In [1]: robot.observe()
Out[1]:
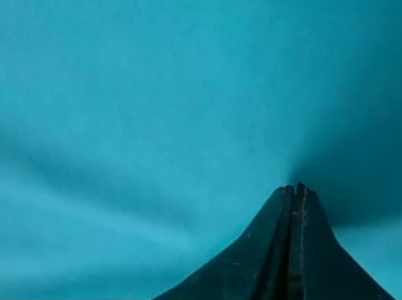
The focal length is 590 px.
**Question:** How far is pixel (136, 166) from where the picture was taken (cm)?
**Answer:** 16.7cm

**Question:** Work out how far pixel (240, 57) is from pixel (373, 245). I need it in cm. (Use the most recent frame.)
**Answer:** 6.8cm

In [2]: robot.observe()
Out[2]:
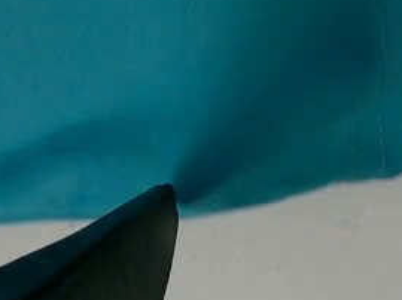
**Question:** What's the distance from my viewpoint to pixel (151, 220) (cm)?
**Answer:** 13.3cm

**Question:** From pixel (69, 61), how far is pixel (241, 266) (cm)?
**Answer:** 9.9cm

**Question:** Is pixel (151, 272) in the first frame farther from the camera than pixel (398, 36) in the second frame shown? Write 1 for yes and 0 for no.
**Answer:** 1

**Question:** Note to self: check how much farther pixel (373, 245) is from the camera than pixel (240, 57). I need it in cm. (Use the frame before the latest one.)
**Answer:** 2.5cm

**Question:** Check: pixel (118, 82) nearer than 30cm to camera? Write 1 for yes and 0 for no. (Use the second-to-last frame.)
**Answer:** 1

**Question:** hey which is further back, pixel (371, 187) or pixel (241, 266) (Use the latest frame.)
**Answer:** pixel (241, 266)

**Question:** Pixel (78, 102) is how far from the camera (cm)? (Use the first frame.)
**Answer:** 15.7cm

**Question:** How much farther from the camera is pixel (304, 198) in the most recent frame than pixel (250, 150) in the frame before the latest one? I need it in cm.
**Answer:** 2.9cm

